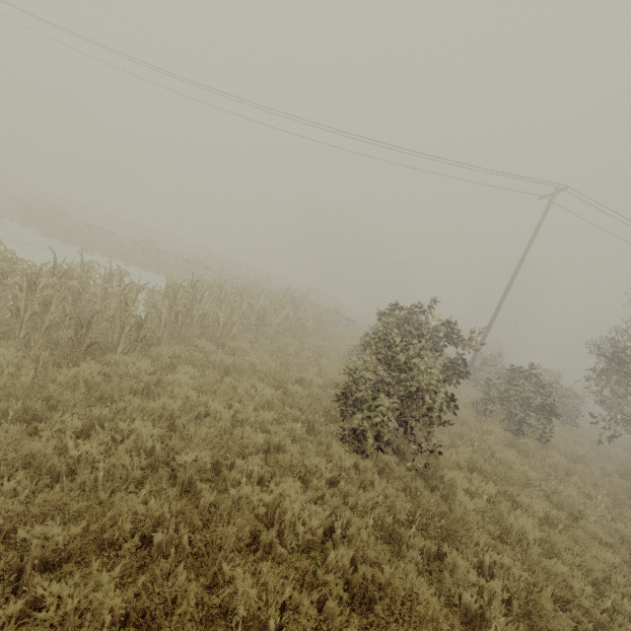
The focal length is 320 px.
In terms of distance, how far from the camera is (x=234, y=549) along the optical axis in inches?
137

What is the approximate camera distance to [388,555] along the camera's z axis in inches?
176

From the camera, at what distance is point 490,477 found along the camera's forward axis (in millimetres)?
7844

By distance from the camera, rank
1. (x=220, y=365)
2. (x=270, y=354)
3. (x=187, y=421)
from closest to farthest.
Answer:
(x=187, y=421)
(x=220, y=365)
(x=270, y=354)

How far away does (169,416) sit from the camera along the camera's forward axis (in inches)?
228

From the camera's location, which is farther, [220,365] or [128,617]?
[220,365]

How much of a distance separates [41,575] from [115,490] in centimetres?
105

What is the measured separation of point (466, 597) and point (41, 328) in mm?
8278

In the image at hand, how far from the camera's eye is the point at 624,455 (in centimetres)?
1466

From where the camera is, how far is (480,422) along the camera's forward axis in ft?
40.6

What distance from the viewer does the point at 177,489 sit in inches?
168

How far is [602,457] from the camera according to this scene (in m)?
13.5

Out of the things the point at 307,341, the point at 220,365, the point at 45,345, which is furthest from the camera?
the point at 307,341

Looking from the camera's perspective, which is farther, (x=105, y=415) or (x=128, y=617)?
(x=105, y=415)

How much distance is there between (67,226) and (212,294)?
13419 mm

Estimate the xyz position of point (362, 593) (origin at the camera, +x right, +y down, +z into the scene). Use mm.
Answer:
(559, 3313, 3766)

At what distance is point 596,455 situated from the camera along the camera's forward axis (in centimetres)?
1298

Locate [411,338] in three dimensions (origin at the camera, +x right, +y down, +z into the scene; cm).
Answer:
(294, 71, 965)

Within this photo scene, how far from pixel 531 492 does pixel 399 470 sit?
404cm

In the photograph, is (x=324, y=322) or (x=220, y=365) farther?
(x=324, y=322)
